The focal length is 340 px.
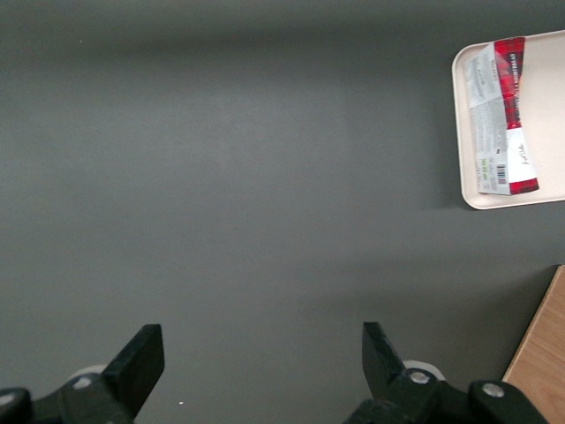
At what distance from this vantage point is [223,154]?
1.980 feet

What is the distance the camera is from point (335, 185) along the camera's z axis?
0.595 metres

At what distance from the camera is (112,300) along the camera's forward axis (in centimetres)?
65.2

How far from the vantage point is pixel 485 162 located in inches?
21.71

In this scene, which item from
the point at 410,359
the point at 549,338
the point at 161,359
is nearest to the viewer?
the point at 161,359

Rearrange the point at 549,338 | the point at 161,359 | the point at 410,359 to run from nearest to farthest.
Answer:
the point at 161,359 < the point at 549,338 < the point at 410,359

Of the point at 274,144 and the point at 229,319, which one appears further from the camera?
the point at 229,319

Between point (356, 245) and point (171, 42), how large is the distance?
476 millimetres

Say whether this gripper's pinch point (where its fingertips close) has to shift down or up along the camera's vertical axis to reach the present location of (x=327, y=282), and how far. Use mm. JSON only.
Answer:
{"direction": "down", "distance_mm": 65}

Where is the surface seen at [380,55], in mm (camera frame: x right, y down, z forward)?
(158, -268, 566)

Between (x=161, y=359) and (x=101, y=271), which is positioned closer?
(x=161, y=359)

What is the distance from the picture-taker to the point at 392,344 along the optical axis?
2.031ft

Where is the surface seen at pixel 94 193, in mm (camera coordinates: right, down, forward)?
(-352, -44, 630)

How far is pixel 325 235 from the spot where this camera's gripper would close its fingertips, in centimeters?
45.1

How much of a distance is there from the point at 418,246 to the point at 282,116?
32.7cm

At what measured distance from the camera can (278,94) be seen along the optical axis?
585mm

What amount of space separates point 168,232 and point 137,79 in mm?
277

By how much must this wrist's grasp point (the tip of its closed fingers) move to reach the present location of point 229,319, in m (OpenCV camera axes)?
(-0.091, 0.139, 0.474)

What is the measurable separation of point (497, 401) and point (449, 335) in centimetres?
59.3

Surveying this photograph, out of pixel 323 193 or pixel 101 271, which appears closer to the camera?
pixel 323 193

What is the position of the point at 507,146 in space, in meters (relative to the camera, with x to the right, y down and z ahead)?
(0.311, -0.099, 0.476)

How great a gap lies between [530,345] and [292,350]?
0.401 meters

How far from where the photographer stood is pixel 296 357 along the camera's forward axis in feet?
2.087

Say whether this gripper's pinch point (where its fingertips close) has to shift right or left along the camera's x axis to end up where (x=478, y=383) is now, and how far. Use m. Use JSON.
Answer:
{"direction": "right", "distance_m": 0.069}

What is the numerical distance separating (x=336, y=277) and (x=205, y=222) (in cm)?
25.7

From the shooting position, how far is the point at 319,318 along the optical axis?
2.048 feet

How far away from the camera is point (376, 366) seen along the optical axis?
0.406 ft
